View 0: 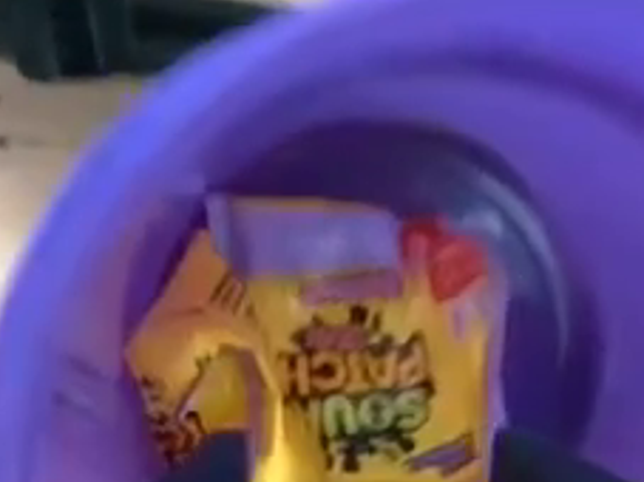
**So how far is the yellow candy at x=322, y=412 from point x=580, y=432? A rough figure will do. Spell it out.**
Seven centimetres.

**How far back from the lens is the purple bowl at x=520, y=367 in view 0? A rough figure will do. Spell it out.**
Twenty-four centimetres.

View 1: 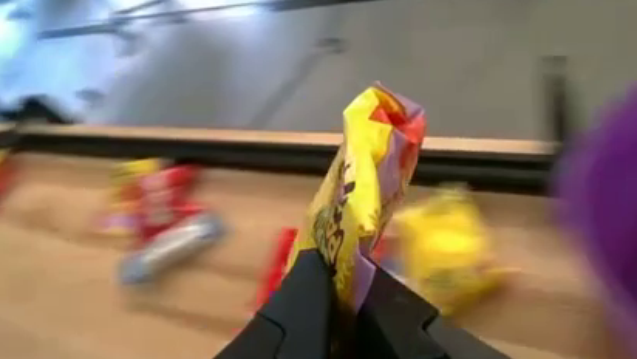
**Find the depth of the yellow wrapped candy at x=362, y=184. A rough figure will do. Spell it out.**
Nine centimetres.

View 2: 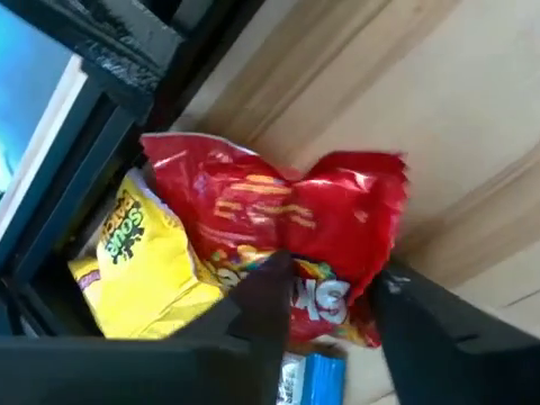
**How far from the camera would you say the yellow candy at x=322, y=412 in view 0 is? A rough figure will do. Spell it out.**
Twenty-one centimetres.

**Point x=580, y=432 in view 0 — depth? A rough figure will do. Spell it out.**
Twenty-four centimetres.

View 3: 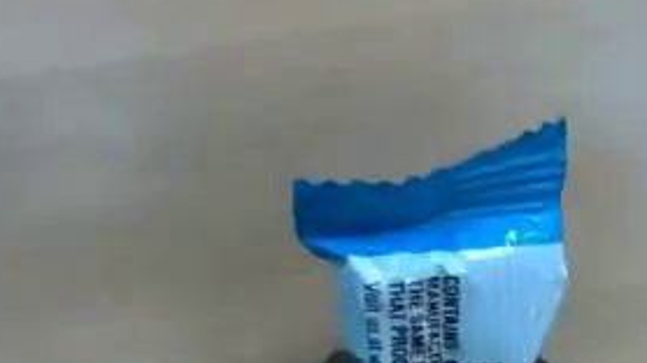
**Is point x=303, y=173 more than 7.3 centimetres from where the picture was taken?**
Yes.

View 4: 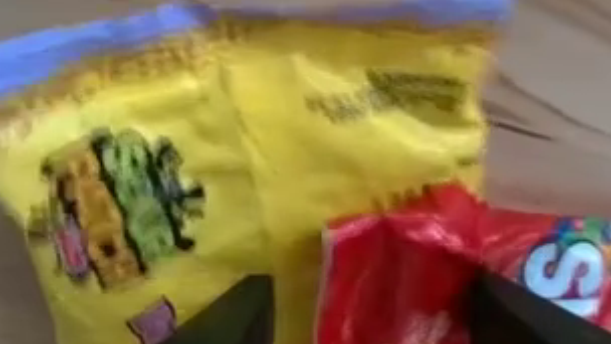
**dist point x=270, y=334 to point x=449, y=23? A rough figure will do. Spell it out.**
Five centimetres.

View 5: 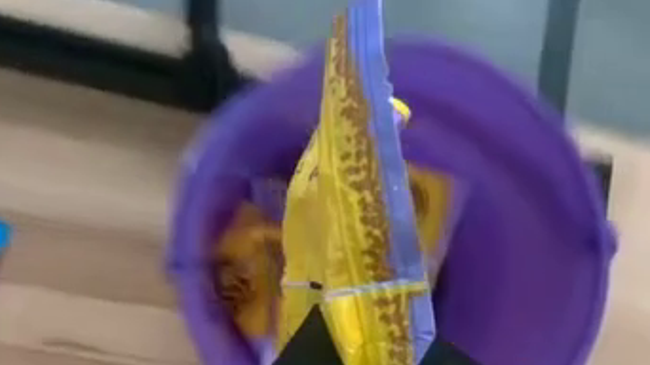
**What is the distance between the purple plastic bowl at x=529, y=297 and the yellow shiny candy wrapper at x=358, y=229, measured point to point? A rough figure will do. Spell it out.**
Seventeen centimetres.

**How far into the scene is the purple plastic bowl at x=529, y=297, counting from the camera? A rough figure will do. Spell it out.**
Twenty-four centimetres.

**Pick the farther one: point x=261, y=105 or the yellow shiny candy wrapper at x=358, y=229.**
Point x=261, y=105.

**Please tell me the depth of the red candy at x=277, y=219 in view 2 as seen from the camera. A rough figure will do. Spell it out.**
Nine centimetres.

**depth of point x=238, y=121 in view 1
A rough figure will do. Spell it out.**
One hundred eighty-four centimetres.

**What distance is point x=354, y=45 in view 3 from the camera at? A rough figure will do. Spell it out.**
Eleven centimetres.

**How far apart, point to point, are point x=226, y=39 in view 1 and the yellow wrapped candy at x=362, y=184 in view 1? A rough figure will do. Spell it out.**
Two hundred twenty-one centimetres.

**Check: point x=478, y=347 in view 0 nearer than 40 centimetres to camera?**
Yes.

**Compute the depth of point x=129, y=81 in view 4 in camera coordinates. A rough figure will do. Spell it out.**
Nine centimetres.

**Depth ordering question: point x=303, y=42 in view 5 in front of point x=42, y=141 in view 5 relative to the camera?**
No.

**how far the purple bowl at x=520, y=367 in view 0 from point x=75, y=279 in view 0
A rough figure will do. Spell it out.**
Fifteen centimetres.

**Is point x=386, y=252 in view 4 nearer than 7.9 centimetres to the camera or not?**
No.

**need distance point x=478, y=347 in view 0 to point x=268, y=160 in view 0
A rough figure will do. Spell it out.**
Seven centimetres.

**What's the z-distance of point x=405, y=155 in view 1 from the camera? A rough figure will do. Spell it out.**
Nine centimetres.

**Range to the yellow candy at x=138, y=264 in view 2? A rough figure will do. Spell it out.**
Twelve centimetres.

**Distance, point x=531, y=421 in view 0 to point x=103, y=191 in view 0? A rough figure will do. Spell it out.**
Sixteen centimetres.

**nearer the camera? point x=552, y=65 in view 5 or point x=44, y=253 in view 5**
Point x=44, y=253 in view 5.

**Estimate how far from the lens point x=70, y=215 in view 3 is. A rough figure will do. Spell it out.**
Eleven centimetres.

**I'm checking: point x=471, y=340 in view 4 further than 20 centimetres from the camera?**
No.

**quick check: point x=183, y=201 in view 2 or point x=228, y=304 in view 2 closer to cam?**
Point x=228, y=304 in view 2.

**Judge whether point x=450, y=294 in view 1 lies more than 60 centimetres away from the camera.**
No.

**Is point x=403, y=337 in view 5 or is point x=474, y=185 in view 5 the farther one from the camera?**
Point x=474, y=185 in view 5.

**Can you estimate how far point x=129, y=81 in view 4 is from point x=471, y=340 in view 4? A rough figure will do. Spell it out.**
Seven centimetres.

